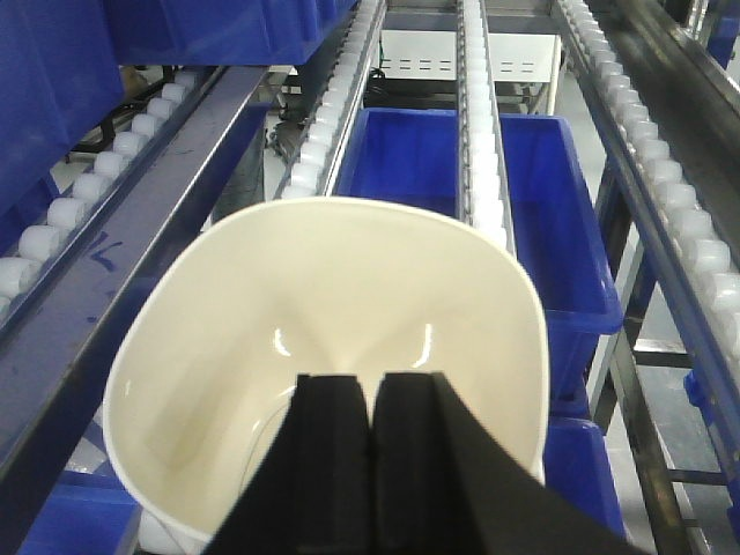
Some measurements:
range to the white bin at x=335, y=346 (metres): 0.290
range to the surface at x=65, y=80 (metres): 0.451
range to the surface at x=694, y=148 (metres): 0.507
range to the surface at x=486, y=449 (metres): 0.084
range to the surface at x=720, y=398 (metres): 0.326
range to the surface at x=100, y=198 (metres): 0.434
